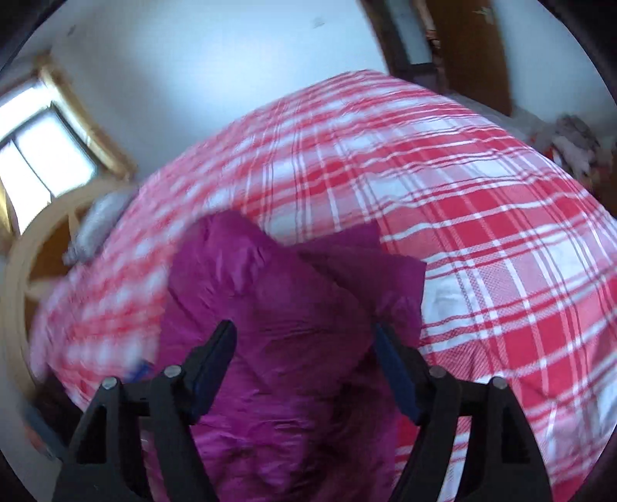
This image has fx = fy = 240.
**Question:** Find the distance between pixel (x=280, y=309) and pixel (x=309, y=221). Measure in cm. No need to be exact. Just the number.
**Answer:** 16

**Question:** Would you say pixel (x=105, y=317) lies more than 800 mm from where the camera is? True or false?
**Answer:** False

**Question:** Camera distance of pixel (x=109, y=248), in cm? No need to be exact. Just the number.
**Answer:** 89

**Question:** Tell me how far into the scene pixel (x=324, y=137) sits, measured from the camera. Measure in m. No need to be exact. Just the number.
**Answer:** 0.47

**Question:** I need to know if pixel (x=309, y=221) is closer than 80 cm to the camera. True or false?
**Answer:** True

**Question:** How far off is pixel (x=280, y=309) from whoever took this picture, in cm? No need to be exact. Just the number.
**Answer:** 22

